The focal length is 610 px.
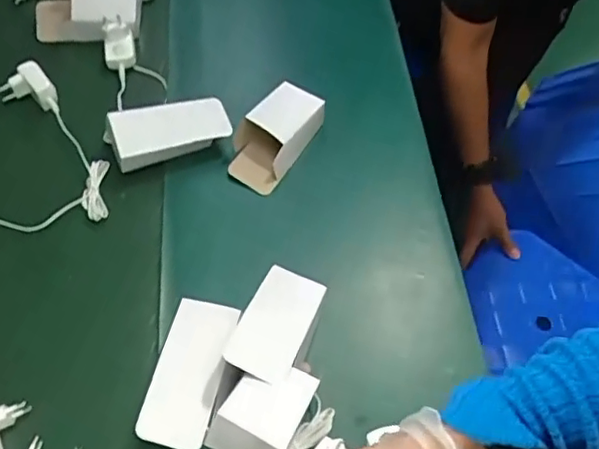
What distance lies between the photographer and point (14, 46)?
87.0 cm

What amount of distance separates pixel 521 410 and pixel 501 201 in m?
0.742

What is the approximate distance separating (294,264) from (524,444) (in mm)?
444

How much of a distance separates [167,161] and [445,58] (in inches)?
22.04

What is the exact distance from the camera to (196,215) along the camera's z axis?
29.65 inches

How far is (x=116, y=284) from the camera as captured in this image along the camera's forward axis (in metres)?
0.698

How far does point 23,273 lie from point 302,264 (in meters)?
0.339

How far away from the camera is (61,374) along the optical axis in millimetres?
674

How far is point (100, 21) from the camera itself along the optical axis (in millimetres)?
858

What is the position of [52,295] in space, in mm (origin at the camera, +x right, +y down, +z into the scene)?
(-281, 81, 681)

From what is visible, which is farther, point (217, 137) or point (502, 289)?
point (502, 289)

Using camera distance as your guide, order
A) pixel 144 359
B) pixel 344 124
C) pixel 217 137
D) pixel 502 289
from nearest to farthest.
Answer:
pixel 144 359
pixel 217 137
pixel 344 124
pixel 502 289

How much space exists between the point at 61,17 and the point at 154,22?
0.152m

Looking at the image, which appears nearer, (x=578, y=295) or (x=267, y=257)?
(x=267, y=257)

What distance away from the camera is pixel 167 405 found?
56.9cm

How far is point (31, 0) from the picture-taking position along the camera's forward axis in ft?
2.972

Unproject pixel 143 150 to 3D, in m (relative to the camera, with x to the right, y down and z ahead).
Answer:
(-0.193, -0.092, 0.745)

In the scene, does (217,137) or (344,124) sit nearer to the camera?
(217,137)

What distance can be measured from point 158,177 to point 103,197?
0.240 ft

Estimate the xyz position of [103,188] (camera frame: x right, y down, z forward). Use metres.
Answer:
(-0.239, -0.044, 0.733)

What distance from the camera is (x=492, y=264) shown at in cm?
103.3

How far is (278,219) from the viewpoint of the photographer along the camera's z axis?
782mm

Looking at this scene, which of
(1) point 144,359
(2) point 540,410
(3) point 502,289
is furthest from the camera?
(3) point 502,289
